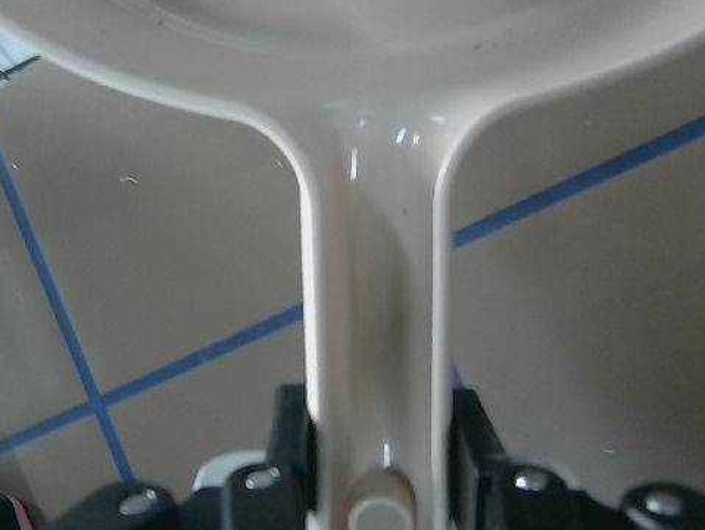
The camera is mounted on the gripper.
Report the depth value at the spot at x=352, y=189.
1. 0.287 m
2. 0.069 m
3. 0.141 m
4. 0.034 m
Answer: 3
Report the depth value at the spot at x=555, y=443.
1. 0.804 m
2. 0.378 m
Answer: 2
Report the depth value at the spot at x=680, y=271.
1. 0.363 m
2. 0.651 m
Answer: 1
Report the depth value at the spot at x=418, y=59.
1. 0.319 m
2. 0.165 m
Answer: 2
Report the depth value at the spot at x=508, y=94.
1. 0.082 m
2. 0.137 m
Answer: 2
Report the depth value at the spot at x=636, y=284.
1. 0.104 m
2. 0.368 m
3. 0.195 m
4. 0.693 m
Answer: 2
